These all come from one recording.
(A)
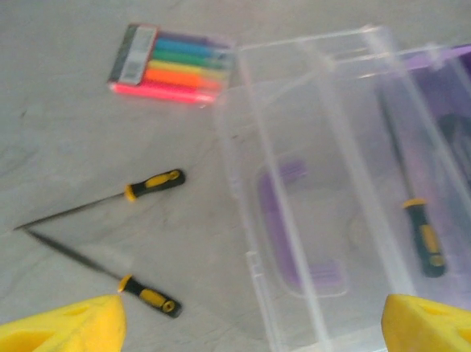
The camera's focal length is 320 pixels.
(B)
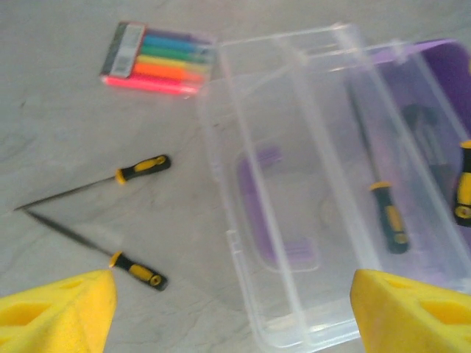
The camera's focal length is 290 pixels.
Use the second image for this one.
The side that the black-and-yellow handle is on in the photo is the right.
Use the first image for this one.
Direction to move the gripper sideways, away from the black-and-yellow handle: left.
